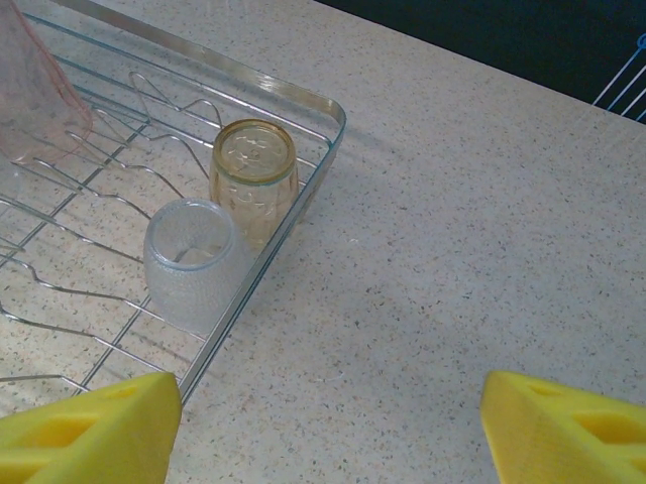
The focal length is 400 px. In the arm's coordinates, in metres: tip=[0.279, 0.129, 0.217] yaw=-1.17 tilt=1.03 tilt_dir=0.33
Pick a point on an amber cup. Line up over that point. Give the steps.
Amber cup: at (252, 167)
Spot straight below the gripper: (293, 459)
Gap right in the picture ≈ -0.038 m
Gap up in the picture ≈ 0.161 m
Picture right, in the arm's axes = (cos(yaw), sin(yaw)) = (cos(-1.17), sin(-1.17)) = (0.390, -0.921)
Picture up, in the arm's axes = (-sin(yaw), cos(yaw)) = (0.921, 0.390)
Move = gap right × picture right + gap up × picture up = -0.038 × (0.390, -0.921) + 0.161 × (0.921, 0.390) = (0.133, 0.098) m
New position = tip + move = (0.279, 0.129) + (0.133, 0.098) = (0.412, 0.227) m
Length of the move = √(0.133² + 0.098²) = 0.165 m
Lined up before moving (within 0.02 m)? 0.165 ≥ 0.02, so no
